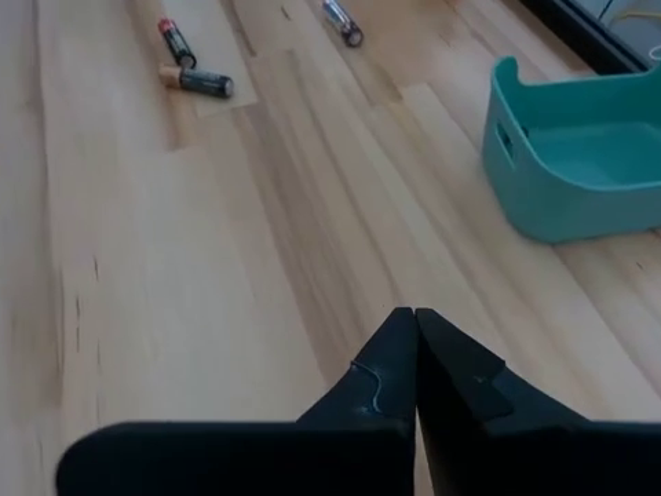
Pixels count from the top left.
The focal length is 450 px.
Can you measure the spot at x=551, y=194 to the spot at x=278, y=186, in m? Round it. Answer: 0.15
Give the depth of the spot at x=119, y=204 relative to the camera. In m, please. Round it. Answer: 0.26
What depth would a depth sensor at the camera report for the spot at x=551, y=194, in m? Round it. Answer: 0.21
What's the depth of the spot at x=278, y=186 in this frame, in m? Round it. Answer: 0.27
